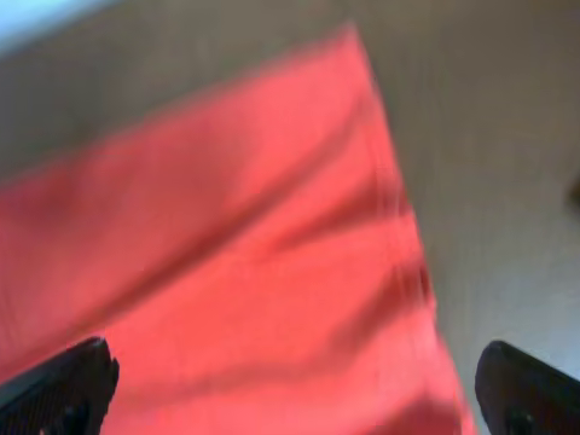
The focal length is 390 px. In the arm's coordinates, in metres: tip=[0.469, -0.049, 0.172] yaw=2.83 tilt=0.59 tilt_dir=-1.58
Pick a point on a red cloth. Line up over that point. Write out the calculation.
Red cloth: at (208, 242)
Spot straight below the gripper: (347, 302)
Gap right in the image ~ -0.100 m
Gap up in the image ~ 0.041 m
Image right, in the arm's axes = (cos(yaw), sin(yaw)) = (cos(2.83), sin(2.83)) = (-0.952, 0.307)
Image up, in the arm's axes = (-sin(yaw), cos(yaw)) = (-0.307, -0.952)
Move = gap right * image right + gap up * image up = -0.100 * (-0.952, 0.307) + 0.041 * (-0.307, -0.952) = (0.083, -0.070) m
Target = tip + move = (0.469, -0.049) + (0.083, -0.070) = (0.552, -0.119) m
Length of the move = sqrt(0.083**2 + (-0.070)**2) = 0.109 m
Already lined up (within 0.02 m)? 0.109 >= 0.02, so no
